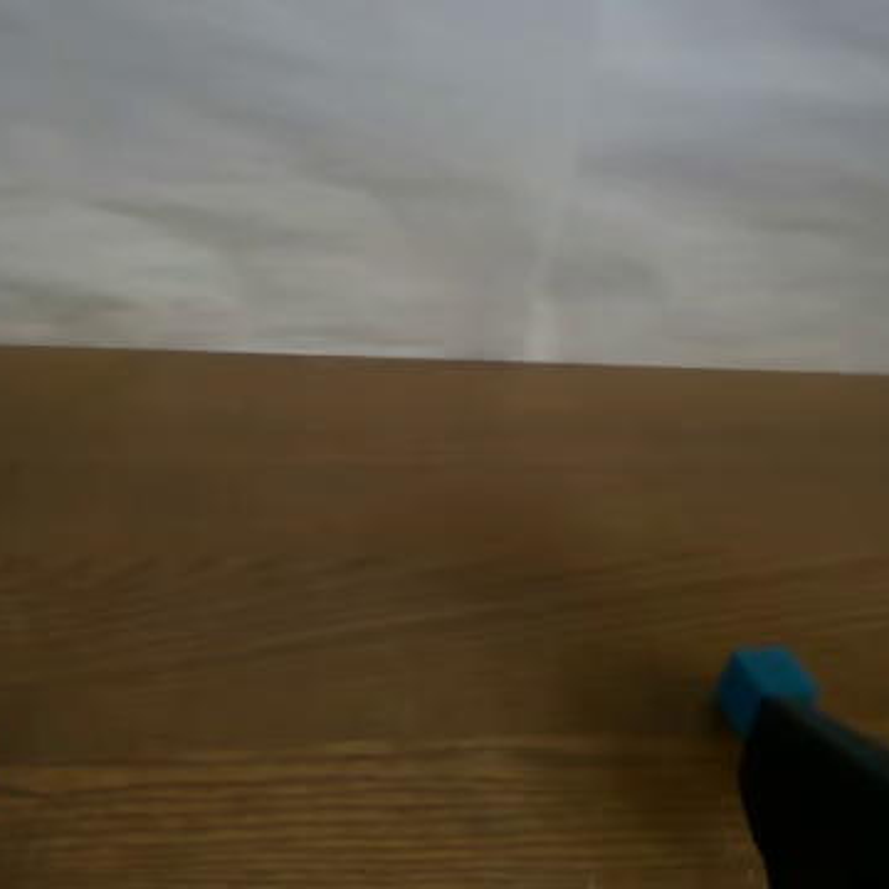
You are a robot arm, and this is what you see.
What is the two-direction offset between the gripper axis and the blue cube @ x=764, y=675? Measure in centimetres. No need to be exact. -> right: 16, down: 16
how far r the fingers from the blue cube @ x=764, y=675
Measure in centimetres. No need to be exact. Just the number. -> 30
